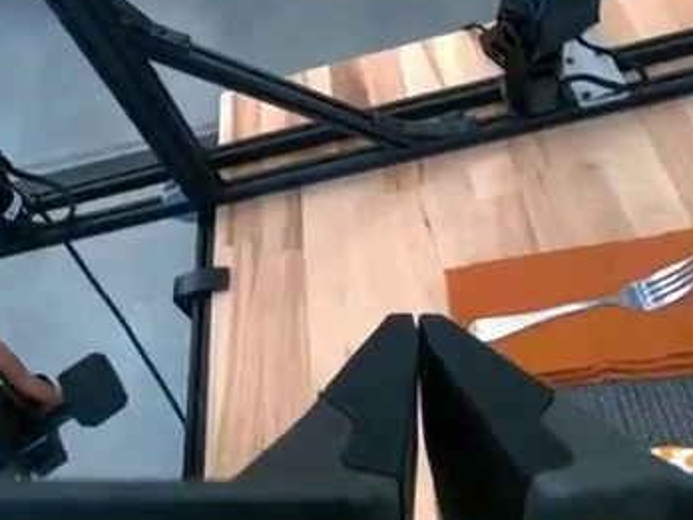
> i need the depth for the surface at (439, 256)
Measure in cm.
60.7 cm
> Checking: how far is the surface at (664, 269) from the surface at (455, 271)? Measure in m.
0.172 m
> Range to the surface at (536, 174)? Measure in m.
0.629 m
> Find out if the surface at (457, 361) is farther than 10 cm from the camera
no
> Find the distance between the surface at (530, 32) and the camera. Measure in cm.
54.8 cm
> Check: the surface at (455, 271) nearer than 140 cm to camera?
yes
